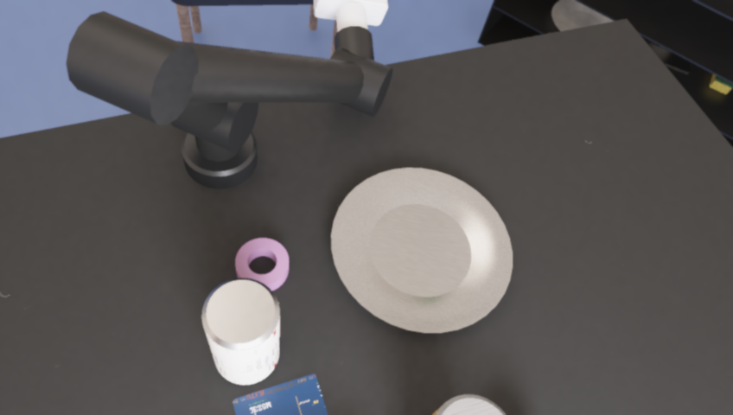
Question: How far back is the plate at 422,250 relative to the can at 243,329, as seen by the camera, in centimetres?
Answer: 19.8 centimeters

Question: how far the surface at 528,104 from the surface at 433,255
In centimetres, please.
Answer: 30.2 centimeters

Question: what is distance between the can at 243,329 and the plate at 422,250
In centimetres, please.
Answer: 26.6 centimeters

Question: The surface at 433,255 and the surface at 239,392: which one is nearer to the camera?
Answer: the surface at 239,392

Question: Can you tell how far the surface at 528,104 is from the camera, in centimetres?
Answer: 84.1 centimeters

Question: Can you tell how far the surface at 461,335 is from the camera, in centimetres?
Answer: 64.3 centimeters

